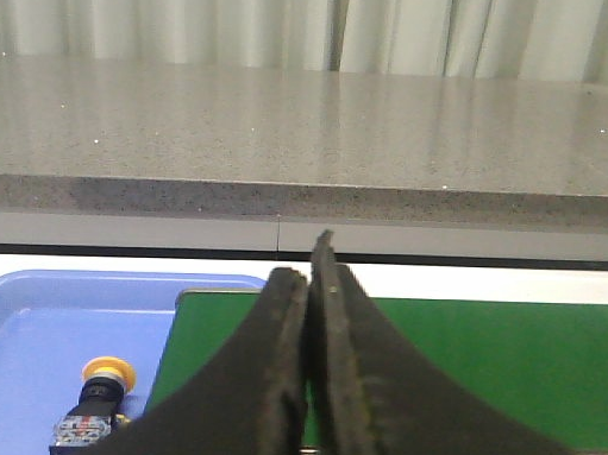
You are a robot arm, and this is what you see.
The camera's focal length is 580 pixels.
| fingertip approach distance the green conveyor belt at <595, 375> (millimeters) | 226 |
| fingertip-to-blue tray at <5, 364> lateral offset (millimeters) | left by 231 |
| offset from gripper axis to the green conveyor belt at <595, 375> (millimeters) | right by 197, then down by 198 |
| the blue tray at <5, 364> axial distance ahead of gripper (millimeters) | 283 |
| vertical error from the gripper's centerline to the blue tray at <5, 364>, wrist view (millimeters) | down by 229 |
